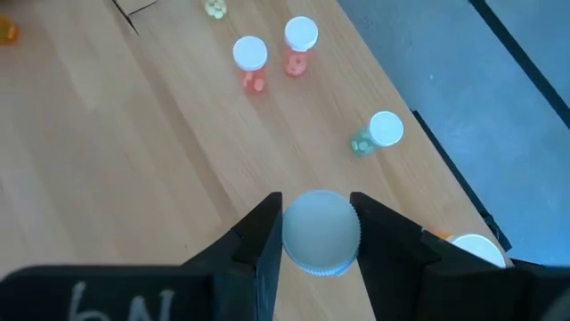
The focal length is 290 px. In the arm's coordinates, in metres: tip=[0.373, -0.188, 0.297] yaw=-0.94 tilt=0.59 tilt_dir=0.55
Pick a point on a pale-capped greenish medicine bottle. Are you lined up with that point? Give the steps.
Pale-capped greenish medicine bottle: at (321, 234)
Where the gripper would land: (309, 209)
Offset right in the image ~ 0.001 m
Offset up in the image ~ -0.008 m
Image right, in the arm's axes = (cos(yaw), sin(yaw)) = (cos(-0.94), sin(-0.94)) = (0.590, -0.808)
Image up, in the arm's axes = (-sin(yaw), cos(yaw)) = (0.808, 0.590)
Move = offset right * image right + offset up * image up = 0.001 * (0.590, -0.808) + (-0.008) * (0.808, 0.590) = (-0.006, -0.006) m
New position = tip + move = (0.373, -0.188) + (-0.006, -0.006) = (0.367, -0.194) m
Distance to move = sqrt((-0.006)**2 + (-0.006)**2) = 0.008 m
Lined up (within 0.02 m)? 0.008 < 0.02, so yes
